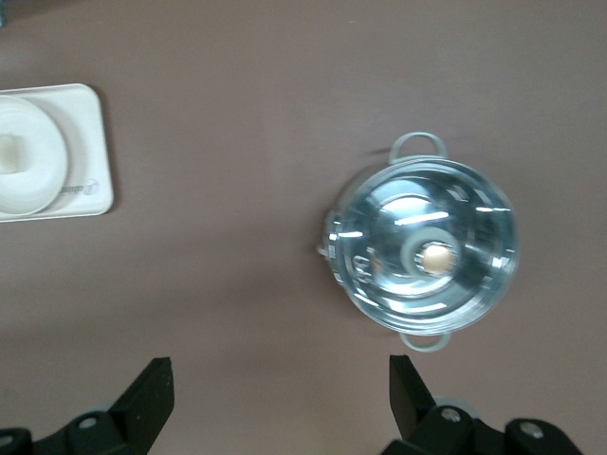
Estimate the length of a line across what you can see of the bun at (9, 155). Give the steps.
Physical size ≈ 6.5 cm
Opposite edges: (9, 135), (9, 172)
Size in the image = 172 - 135 = 37 px
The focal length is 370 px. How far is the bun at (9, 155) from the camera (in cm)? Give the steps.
Distance = focal length * physical size / size in the image = 370 * 6.5 / 37 = 65.0 cm
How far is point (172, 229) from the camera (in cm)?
63.9
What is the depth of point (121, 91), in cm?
60.8
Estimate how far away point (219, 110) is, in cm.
60.4
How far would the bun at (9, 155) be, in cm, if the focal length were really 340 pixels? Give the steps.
Distance = focal length * physical size / size in the image = 340 * 6.5 / 37 = 59.7 cm
